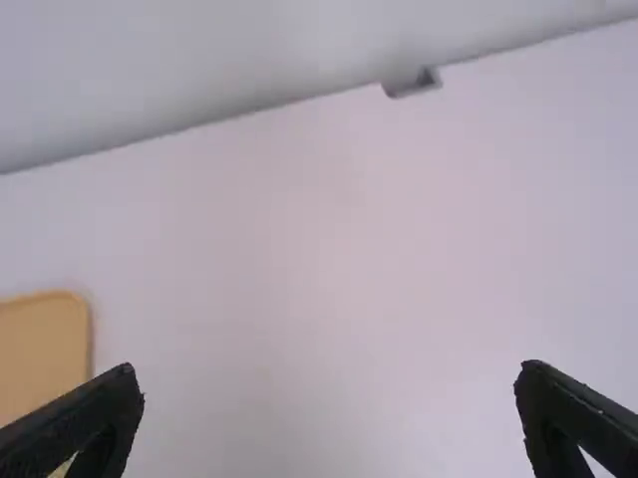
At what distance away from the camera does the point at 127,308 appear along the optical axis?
32.7cm

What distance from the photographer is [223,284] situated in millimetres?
334

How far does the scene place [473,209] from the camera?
14.16 inches

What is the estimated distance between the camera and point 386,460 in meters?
0.268

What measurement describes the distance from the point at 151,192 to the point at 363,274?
0.737 feet

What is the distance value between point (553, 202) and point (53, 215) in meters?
0.478

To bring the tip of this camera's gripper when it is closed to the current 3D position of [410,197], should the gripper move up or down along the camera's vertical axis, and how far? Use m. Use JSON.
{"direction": "up", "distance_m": 0.077}

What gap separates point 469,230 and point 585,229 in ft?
0.341

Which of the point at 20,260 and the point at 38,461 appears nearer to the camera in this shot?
the point at 38,461

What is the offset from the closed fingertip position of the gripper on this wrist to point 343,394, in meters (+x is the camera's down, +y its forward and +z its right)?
(0.079, 0.194, 0.011)

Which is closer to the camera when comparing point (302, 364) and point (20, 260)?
point (302, 364)

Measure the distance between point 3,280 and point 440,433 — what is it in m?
0.389

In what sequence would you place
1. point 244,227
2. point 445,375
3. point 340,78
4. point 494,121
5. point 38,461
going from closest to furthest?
point 38,461 < point 445,375 < point 244,227 < point 494,121 < point 340,78

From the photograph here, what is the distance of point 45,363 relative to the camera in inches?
11.95

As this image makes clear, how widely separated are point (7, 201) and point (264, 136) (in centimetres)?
26.5

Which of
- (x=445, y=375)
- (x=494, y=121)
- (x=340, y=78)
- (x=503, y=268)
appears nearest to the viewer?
(x=445, y=375)

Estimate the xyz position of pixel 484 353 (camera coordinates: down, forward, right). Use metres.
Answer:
(0.085, 0.299, 0.122)

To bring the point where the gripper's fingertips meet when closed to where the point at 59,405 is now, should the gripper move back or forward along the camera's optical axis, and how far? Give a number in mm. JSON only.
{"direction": "back", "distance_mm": 24}

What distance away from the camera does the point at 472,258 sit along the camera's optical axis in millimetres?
336

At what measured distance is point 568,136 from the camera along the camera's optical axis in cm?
39.5

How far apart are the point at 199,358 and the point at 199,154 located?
211mm

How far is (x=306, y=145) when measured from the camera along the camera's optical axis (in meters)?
0.404

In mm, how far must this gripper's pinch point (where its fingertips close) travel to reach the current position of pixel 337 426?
209

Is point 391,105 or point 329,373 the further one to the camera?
point 391,105

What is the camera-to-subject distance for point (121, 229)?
36.5 cm

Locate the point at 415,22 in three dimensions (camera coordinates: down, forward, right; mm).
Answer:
(-238, 417, 94)

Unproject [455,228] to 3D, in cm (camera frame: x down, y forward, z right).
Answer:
(-1.3, 35.1, 11.5)
